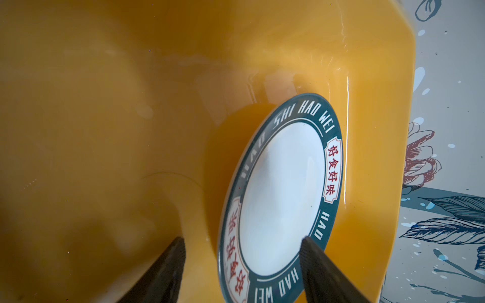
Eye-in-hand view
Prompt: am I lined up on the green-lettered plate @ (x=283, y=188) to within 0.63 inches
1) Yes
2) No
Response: 2

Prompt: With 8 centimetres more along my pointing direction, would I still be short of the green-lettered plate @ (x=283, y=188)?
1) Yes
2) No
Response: 2

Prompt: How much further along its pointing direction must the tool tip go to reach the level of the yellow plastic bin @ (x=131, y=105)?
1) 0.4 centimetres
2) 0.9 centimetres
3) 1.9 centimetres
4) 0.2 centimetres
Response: 3

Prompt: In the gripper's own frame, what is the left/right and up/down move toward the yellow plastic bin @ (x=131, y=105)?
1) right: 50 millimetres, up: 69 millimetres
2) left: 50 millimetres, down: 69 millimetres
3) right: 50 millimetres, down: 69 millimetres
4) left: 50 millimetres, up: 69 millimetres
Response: 4

